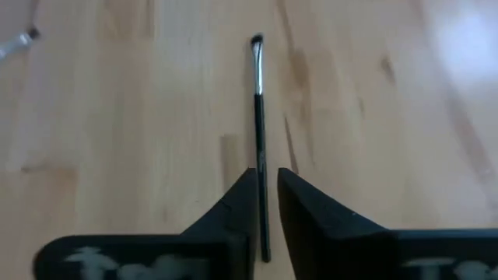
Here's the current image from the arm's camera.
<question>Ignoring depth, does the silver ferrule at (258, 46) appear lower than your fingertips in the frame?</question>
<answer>no</answer>
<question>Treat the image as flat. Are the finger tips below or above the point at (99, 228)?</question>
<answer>above</answer>
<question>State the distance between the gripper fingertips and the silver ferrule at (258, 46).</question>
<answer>roughly 116 millimetres</answer>
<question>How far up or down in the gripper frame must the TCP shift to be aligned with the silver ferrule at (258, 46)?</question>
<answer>up by 53 millimetres</answer>
